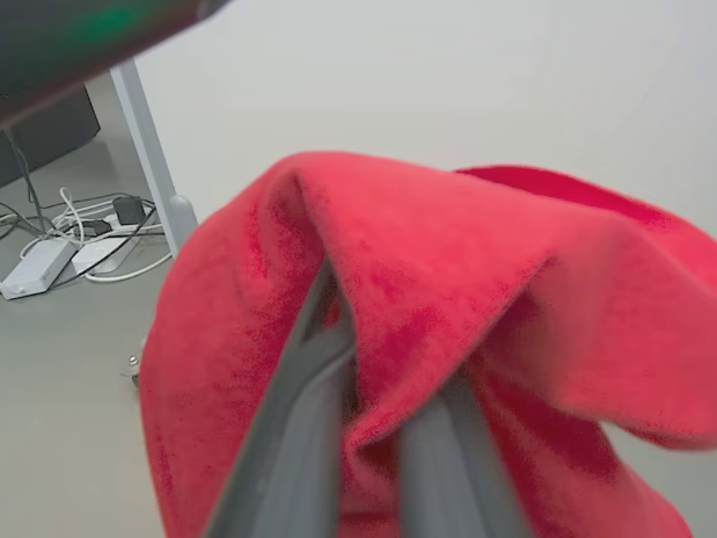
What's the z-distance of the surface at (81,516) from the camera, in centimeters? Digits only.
71.7
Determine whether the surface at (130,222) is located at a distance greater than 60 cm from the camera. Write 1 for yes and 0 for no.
1
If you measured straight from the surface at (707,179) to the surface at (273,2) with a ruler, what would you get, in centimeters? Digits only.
49.7
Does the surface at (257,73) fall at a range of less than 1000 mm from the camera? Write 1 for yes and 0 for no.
1
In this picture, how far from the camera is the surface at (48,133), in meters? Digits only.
1.984
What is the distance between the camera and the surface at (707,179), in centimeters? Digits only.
53.5
